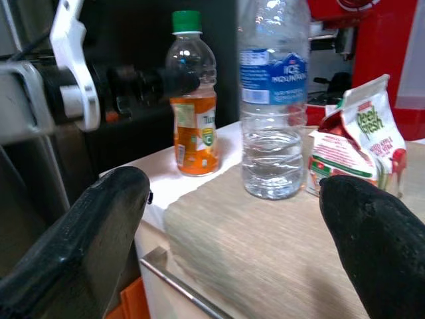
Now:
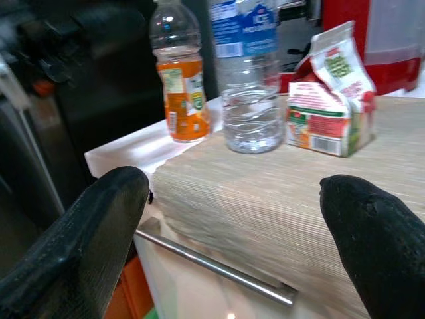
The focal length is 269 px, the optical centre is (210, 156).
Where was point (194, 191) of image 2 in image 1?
[204, 238]
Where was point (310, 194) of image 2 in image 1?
[326, 263]
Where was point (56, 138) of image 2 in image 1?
[75, 151]
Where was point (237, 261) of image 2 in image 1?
[242, 316]
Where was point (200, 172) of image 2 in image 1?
[212, 215]
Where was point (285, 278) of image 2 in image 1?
out of view
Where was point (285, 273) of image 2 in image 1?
out of view
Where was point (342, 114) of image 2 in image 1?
[370, 175]
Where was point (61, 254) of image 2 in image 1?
on the gripper
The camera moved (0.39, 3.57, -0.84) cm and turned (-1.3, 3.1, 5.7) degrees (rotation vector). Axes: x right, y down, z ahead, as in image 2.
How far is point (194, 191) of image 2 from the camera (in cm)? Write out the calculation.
Match in image 1: (204, 238)
Lens distortion: small
With the camera's turn undone = (204, 238) rotated by (1.3, -3.1, -5.7) degrees = (197, 232)
Shift in y = 232 − 191 = 41 px
Pixels from centre = 232 − 156 = 76 px
Depth = (focal length × move down − pixels from centre × move ahead) / shift = (269 × 3.57 − 76 × (-0.84)) / 41 = (960.33 − (-63.84)) / 41 = 1024.17 / 41 = 25.0 cm
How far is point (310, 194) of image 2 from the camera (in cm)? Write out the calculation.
Match in image 1: (326, 263)
Lens distortion: small
With the camera's turn undone = (326, 263) rotated by (1.3, -3.1, -5.7) degrees = (318, 243)
Shift in y = 243 − 194 = 49 px
Pixels from centre = 243 − 156 = 87 px
Depth = (focal length × move down − pixels from centre × move ahead) / shift = (269 × 3.57 − 87 × (-0.84)) / 49 = (960.33 − (-73.08)) / 49 = 1033.41 / 49 = 21.1 cm
